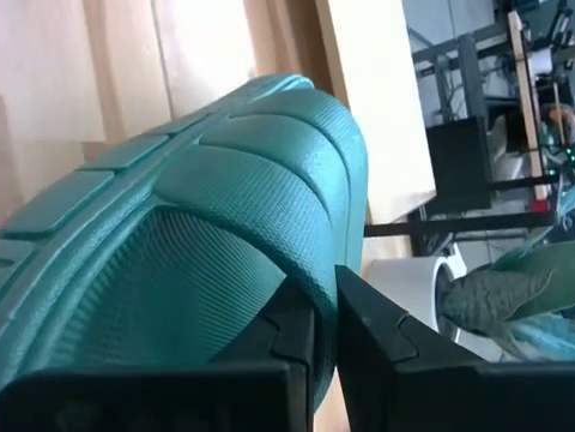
> Tell me the distance from the viewpoint to point (31, 77).
18.3 centimeters
> Point (526, 131) nearer to the lens than point (203, 145)? Reply YES or NO.
NO
> Point (470, 78) farther than point (264, 234) by?
257.8 centimeters
